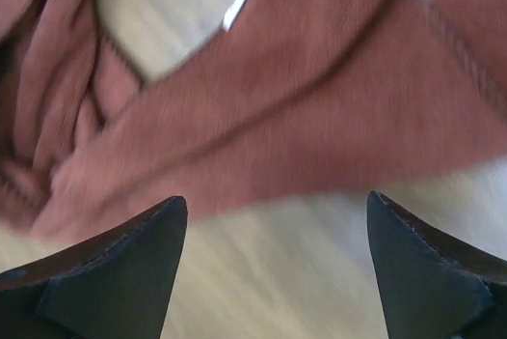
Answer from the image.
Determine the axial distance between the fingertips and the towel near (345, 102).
40 millimeters.
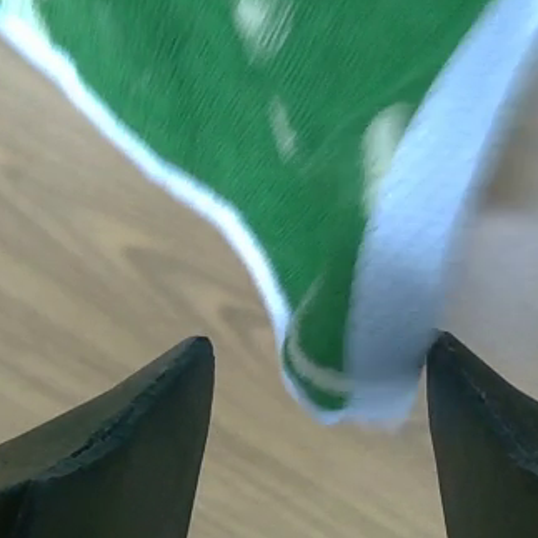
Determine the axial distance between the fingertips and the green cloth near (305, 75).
63 millimeters.
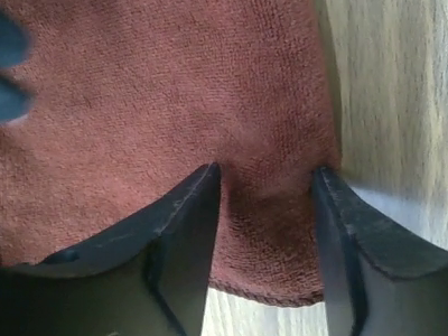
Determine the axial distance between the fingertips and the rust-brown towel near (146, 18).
36 millimeters.
